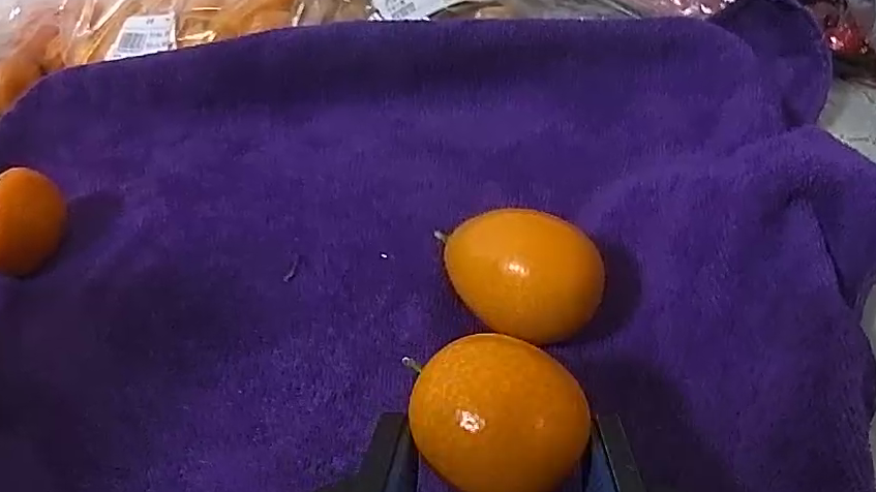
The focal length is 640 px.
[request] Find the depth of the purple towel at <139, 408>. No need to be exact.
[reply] It's about 16 cm away.
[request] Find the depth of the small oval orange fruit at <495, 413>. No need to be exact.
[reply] It's about 10 cm away.
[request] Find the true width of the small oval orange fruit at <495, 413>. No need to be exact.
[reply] Probably around 3 cm.
